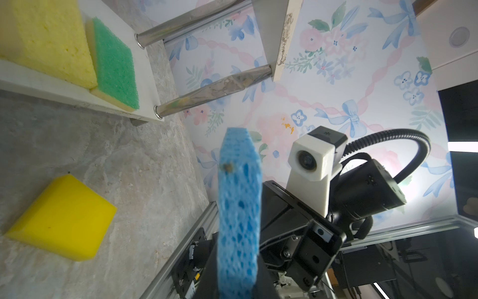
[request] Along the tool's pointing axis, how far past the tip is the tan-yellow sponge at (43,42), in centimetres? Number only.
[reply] 15.0
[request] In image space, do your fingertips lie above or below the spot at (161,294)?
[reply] above
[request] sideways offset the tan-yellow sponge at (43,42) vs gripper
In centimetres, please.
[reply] 20.1 to the left
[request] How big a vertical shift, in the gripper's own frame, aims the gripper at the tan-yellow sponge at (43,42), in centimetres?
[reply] 10.7 up
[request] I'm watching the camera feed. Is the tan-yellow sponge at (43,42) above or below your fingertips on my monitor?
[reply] above
